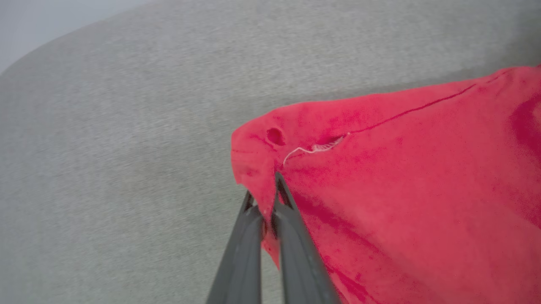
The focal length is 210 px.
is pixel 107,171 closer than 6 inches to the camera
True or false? False.
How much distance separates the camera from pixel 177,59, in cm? Roughly 21.1 centimetres.
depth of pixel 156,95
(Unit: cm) Roughly 20.6 centimetres.
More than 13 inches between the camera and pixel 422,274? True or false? False.
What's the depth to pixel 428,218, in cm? Roughly 15.9 centimetres.
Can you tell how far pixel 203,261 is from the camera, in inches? Roughly 7.0 inches.
